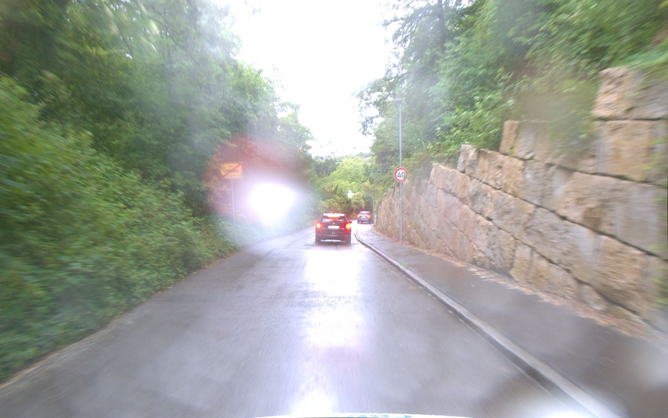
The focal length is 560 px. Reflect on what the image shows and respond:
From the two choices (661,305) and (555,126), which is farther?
(555,126)

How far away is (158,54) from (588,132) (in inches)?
223

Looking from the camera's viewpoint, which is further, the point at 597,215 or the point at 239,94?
the point at 239,94

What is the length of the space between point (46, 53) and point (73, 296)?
941 cm

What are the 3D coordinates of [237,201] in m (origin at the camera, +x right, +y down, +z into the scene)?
(-5.29, -0.22, 29.01)

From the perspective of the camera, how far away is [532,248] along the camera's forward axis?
9.93 meters

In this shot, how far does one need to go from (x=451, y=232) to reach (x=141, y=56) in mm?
12261

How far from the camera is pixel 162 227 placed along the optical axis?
37.2 ft

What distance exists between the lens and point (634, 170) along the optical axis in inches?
271

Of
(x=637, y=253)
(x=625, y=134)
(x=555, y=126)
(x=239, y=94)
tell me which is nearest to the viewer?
(x=637, y=253)

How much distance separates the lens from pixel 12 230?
7284mm

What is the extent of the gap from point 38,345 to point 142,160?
10.7 metres

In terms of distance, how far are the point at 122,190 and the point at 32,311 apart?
22.4ft

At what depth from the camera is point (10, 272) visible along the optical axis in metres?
5.88

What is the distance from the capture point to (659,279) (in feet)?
20.2

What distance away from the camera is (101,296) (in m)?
7.63

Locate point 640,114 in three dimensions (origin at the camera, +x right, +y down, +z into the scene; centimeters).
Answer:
(365, -106, 681)

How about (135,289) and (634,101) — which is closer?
(634,101)

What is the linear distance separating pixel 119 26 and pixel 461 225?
11.3 metres

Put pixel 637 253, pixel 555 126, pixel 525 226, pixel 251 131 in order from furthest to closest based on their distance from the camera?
pixel 251 131
pixel 525 226
pixel 555 126
pixel 637 253

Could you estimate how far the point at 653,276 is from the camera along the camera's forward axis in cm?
625

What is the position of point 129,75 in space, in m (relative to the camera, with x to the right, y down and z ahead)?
(-7.00, -4.12, 18.74)

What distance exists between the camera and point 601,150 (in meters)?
7.73
